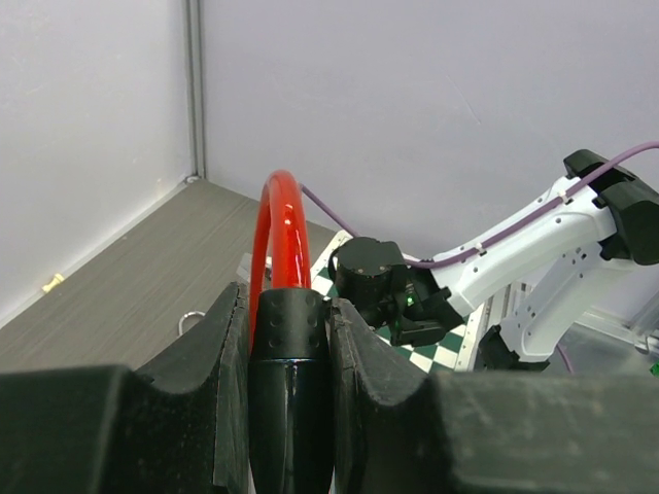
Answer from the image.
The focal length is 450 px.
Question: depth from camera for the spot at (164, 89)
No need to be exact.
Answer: 36 inches

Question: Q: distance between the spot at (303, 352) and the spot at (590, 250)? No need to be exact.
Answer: 20 inches

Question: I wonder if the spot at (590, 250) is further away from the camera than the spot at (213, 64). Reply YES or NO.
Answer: NO

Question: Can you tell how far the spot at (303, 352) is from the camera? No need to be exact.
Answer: 5 inches

